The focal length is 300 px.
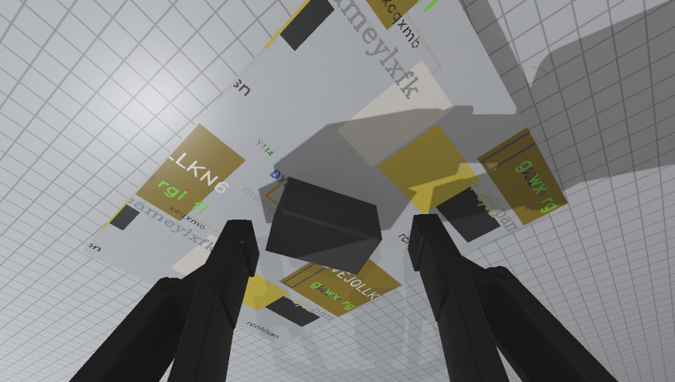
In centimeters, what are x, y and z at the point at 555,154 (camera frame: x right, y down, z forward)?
(10.8, -1.8, 14.7)

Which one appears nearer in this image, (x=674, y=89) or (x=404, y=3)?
(x=404, y=3)

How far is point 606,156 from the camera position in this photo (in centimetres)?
14.8

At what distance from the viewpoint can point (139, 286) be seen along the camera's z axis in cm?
20.8

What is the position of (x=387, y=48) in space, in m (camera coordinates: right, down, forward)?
(0.018, -0.051, 0.106)

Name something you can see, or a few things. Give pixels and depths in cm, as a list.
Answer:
- block (324,228): 12.4 cm
- book (349,131): 12.6 cm

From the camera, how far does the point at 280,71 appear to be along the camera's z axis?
111mm

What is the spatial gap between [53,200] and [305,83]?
15.7 centimetres

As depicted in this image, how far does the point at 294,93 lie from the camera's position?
0.380ft

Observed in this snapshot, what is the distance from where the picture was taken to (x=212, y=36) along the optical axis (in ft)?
0.375

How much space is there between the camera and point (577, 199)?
0.164 m

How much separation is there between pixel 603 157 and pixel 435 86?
0.342 ft

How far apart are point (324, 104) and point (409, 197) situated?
2.48 inches

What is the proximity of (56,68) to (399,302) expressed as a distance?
9.16 inches

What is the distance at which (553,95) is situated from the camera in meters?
0.129

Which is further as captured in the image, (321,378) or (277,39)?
(321,378)

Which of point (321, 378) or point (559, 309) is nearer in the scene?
point (559, 309)

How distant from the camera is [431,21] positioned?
0.101m
